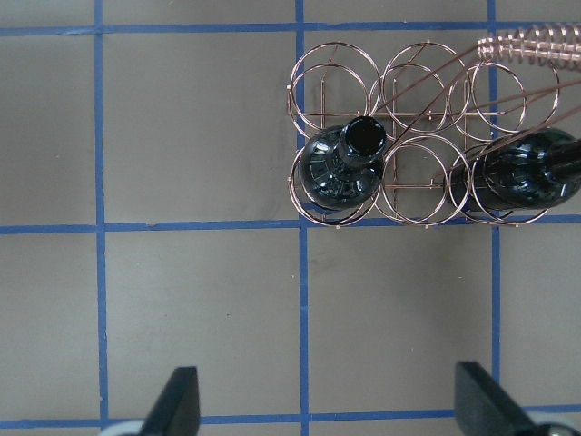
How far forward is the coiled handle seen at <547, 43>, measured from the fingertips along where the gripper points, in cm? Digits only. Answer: 4.2
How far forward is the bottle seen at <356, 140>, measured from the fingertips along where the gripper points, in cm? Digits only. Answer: 10.8
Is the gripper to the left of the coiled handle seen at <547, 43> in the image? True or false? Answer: True.
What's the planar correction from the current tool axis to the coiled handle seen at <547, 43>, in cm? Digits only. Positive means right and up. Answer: (10.4, 13.5)
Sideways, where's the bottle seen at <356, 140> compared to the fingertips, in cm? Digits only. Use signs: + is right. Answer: 2.7
